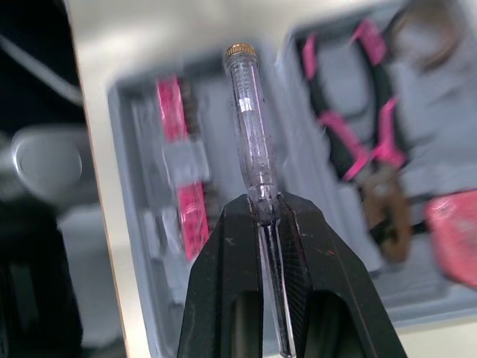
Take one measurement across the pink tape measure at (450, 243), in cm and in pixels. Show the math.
Actual span ≈ 4.8 cm
Edge pixels: (450, 194), (450, 277)
Span in the image = 277 − 194 = 83 px
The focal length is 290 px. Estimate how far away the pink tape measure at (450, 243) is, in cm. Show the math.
Distance from the camera = focal length × actual span / span in the image = 290 × 4.8 / 83 = 16.8 cm
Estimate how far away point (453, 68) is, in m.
0.187
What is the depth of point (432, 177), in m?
0.176
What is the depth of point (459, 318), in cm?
17.1
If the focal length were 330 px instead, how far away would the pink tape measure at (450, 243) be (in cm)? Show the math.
Distance from the camera = focal length × actual span / span in the image = 330 × 4.8 / 83 = 19.1 cm
